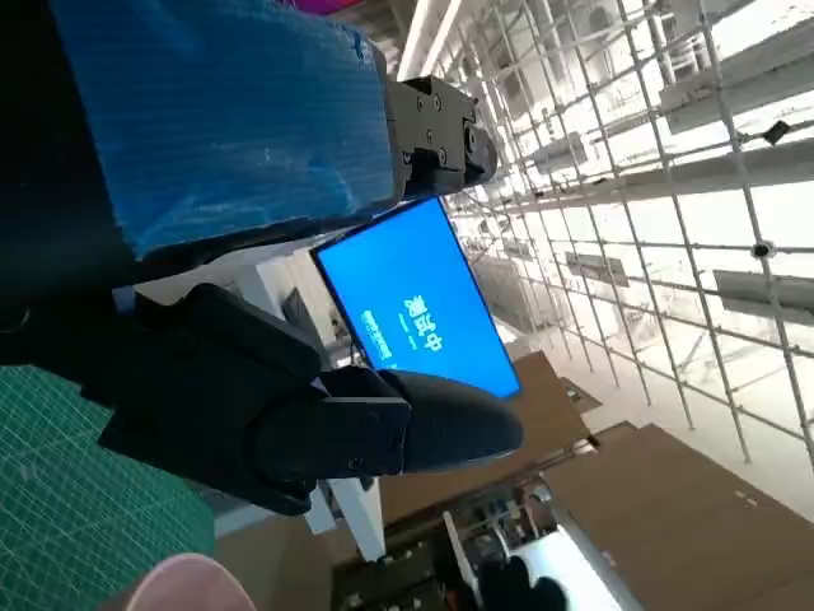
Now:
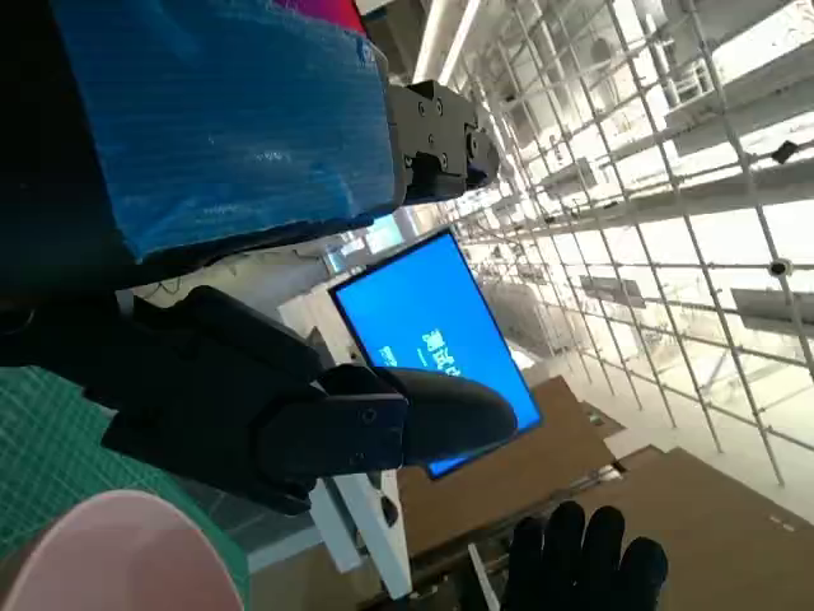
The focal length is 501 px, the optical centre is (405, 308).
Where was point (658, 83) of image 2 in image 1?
[654, 57]
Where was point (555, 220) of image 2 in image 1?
[543, 195]
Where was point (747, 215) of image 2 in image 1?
[734, 197]
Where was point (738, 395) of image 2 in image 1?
[713, 375]
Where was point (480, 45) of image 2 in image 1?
[476, 10]
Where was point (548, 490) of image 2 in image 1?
[524, 462]
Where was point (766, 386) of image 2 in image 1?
[741, 367]
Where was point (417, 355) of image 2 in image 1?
[399, 321]
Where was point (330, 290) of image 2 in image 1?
[311, 252]
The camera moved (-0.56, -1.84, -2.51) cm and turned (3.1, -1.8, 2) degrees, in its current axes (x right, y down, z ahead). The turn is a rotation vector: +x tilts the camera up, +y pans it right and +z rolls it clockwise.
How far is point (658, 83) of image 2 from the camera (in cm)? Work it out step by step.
In image 1: (654, 57)
Lens distortion: small
With the camera's turn undone = (654, 57) rotated by (-3.1, 1.8, -2) degrees = (659, 78)
Disparity in y = 78 - 83 = -5 px, too small to triangulate
Depth by eye: about 290.0 cm
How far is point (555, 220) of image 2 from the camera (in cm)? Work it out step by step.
In image 1: (543, 195)
Lens distortion: small
With the camera's turn undone = (543, 195) rotated by (-3.1, 1.8, -2) degrees = (555, 217)
Disparity in y = 217 - 220 = -3 px, too small to triangulate
Depth by eye: about 481.8 cm
